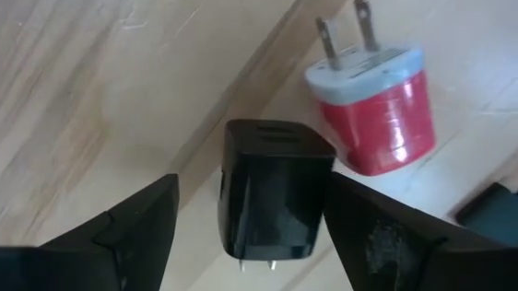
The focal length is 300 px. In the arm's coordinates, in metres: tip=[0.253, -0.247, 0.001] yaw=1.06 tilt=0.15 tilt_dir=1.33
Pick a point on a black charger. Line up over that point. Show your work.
Black charger: at (276, 188)
Going straight down, the gripper lands at: (252, 187)
Error right in the image ≈ 0.004 m
Error up in the image ≈ 0.008 m
Image right, in the arm's axes = (cos(yaw), sin(yaw)) = (cos(1.06), sin(1.06)) = (0.489, 0.872)
Image up, in the arm's axes = (-sin(yaw), cos(yaw)) = (-0.872, 0.489)
Move = error right * image right + error up * image up = 0.004 * (0.489, 0.872) + 0.008 * (-0.872, 0.489) = (-0.005, 0.007) m
New position = tip + move = (0.253, -0.247) + (-0.005, 0.007) = (0.248, -0.240) m
Length of the move = sqrt((-0.005)^2 + 0.007^2) = 0.009 m
Lined up already (within 0.02 m)? 0.009 < 0.02, so yes
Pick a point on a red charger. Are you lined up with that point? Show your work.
Red charger: at (378, 113)
Going straight down, the gripper lands at: (252, 187)
Error right in the image ≈ 0.034 m
Error up in the image ≈ 0.032 m
Image right, in the arm's axes = (cos(yaw), sin(yaw)) = (cos(1.06), sin(1.06)) = (0.489, 0.872)
Image up, in the arm's axes = (-sin(yaw), cos(yaw)) = (-0.872, 0.489)
Move = error right * image right + error up * image up = 0.034 * (0.489, 0.872) + 0.032 * (-0.872, 0.489) = (-0.011, 0.045) m
New position = tip + move = (0.253, -0.247) + (-0.011, 0.045) = (0.242, -0.202) m
Length of the move = sqrt((-0.011)^2 + 0.045^2) = 0.046 m
Lined up (within 0.02 m)? 0.046 >= 0.02, so no
